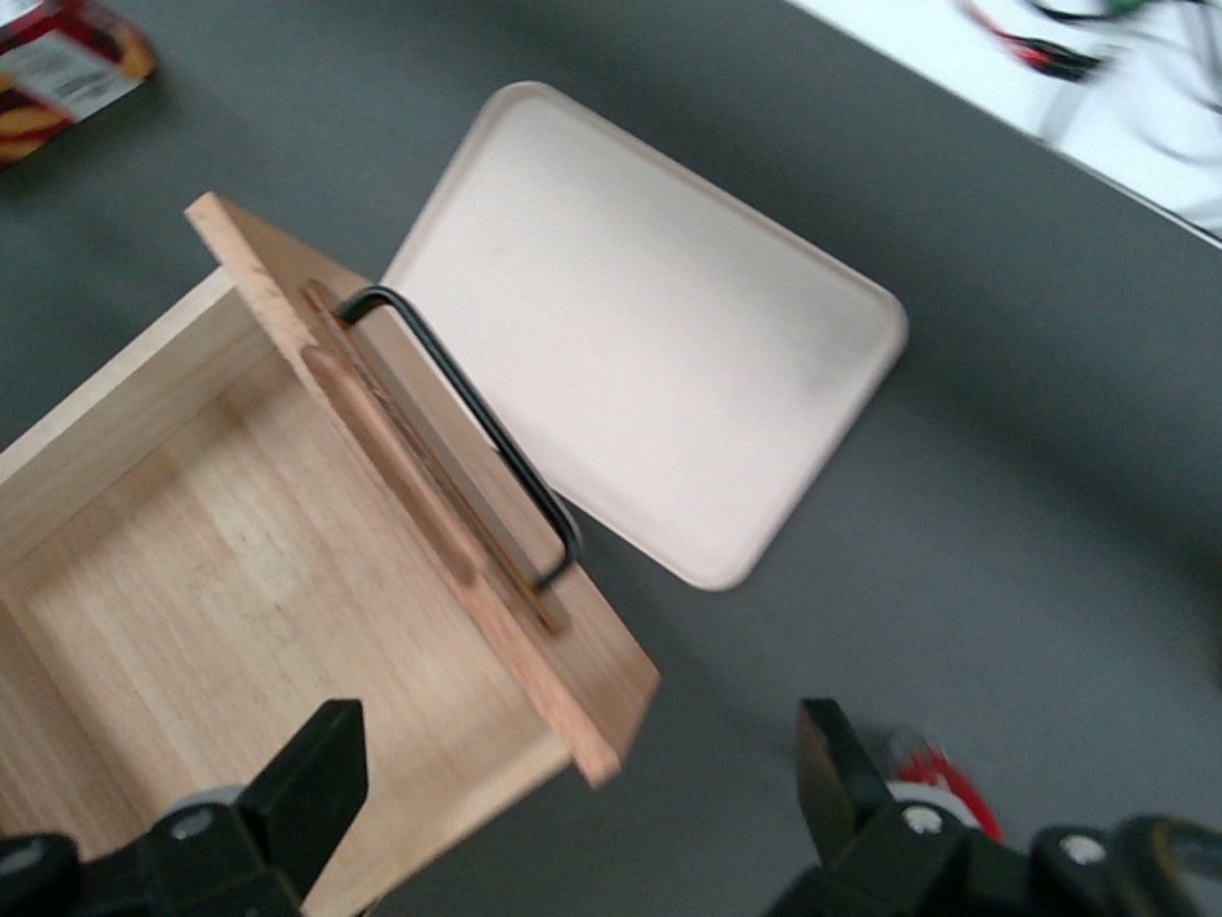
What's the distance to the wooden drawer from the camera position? Maybe 39.7cm.
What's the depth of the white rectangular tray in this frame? The white rectangular tray sits about 58.6cm away.
